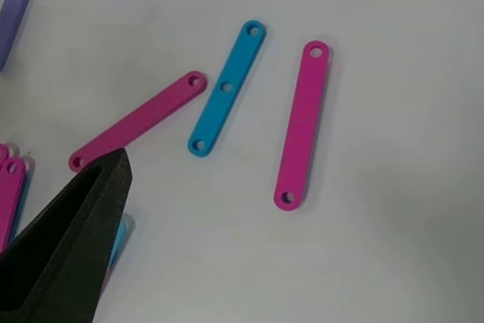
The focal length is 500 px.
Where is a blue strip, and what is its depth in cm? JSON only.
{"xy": [250, 39], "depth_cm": 39.4}
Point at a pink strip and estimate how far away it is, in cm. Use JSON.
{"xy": [189, 87], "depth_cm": 39.4}
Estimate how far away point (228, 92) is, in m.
0.388
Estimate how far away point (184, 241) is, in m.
0.373
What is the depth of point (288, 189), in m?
0.358
